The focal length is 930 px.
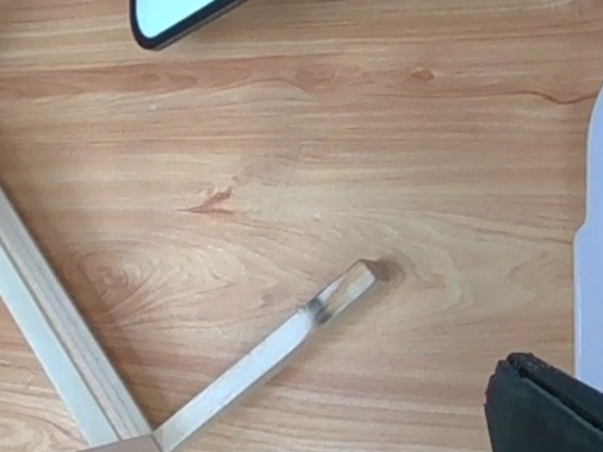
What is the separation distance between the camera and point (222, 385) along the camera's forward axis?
1.321 ft

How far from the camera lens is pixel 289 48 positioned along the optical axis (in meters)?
0.438

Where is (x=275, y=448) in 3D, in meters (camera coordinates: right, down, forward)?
(-0.013, 0.101, 0.417)

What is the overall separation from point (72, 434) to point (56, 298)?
2.79 inches

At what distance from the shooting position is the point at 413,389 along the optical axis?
40.1 cm

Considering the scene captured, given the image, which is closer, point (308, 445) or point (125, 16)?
point (308, 445)

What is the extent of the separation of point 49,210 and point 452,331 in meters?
0.214

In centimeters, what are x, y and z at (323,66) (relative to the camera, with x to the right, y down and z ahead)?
(0.9, -7.3, 43.1)

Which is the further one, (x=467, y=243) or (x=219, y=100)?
(x=219, y=100)

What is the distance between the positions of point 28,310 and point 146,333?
6.2 centimetres

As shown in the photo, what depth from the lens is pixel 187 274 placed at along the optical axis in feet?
1.448

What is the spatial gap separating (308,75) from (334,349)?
0.126 meters

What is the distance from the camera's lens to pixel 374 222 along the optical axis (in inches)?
16.34

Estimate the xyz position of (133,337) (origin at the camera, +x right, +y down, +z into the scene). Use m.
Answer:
(-0.083, 0.055, 0.448)

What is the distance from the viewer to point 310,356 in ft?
1.369

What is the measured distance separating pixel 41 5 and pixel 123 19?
5.2cm

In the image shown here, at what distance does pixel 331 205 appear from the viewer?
0.423m

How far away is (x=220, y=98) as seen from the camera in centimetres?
44.7

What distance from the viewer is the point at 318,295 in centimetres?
39.4

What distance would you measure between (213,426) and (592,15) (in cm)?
24.3
